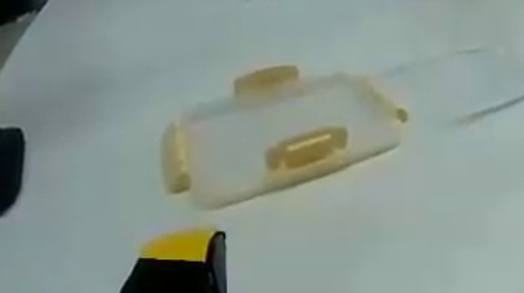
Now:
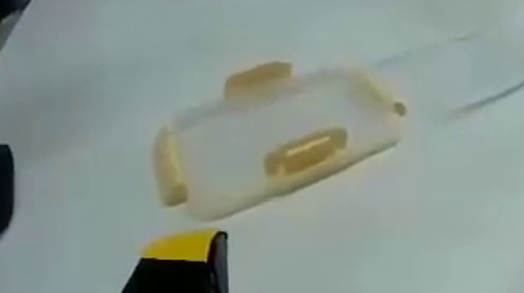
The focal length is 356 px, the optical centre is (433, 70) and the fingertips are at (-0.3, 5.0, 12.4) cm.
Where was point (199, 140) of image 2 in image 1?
[206, 134]
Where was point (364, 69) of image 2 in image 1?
[370, 76]
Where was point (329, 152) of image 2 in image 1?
[329, 150]
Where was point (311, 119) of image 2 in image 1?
[314, 118]
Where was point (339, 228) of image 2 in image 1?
[335, 222]
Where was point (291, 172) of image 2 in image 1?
[291, 167]
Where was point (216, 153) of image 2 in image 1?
[222, 148]
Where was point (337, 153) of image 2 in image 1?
[337, 152]
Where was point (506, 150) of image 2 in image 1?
[506, 157]
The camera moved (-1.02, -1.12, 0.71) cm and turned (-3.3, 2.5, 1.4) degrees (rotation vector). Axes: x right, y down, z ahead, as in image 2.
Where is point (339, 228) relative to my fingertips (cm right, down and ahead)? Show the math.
Match in image 1: (335, 222)
Lens distortion: large, but it has little effect on this depth
Corrected for the turn = (335, 222) rotated by (3.3, -2.5, -1.4) degrees = (324, 203)
Parallax in y = 203 - 228 = -25 px
Pixels from centre = 203 - 70 = 133 px
Depth = (focal length * move down - pixels from centre * move ahead) / parallax = (356 * (-1.12) - 133 * 0.71) / (-25) = (-398.72 - 94.43) / (-25) = -493.15 / (-25) = 19.7 cm
Right of the camera ≈ -5.7 cm
Down from the camera ≈ 9.7 cm
From the fingertips = (right, down, depth) - fingertips = (-5.7, 9.7, 19.7) - (-0.3, 5.0, 12.4) = (-5.4, 4.7, 7.3) cm
Between the fingers? no
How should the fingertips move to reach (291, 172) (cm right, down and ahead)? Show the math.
Match in image 1: (291, 167)
Lens distortion: large, but it has little effect on this depth
Corrected for the turn = (291, 167) rotated by (3.3, -2.5, -1.4) degrees = (277, 150)
Parallax in y = 150 - 172 = -22 px
Pixels from centre = 150 - 70 = 80 px
Depth = (focal length * move down - pixels from centre * move ahead) / parallax = (356 * (-1.12) - 80 * 0.71) / (-22) = (-398.72 - 56.8) / (-22) = -455.52 / (-22) = 20.7 cm
Right of the camera ≈ -9.0 cm
Down from the camera ≈ 6.5 cm
From the fingertips = (right, down, depth) - fingertips = (-9.0, 6.5, 20.7) - (-0.3, 5.0, 12.4) = (-8.7, 1.5, 8.3) cm
Between the fingers? no
